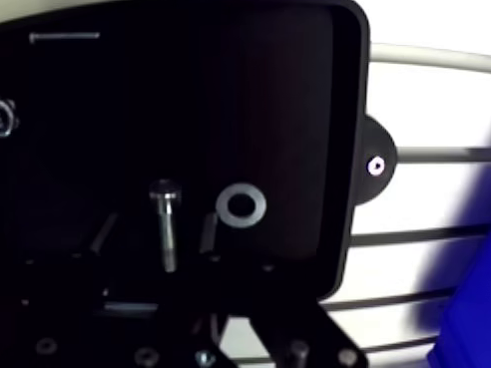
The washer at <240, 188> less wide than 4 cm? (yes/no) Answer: yes
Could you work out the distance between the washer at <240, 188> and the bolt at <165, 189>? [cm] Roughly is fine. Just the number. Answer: 3
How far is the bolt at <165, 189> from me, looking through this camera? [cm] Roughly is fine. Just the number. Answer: 17
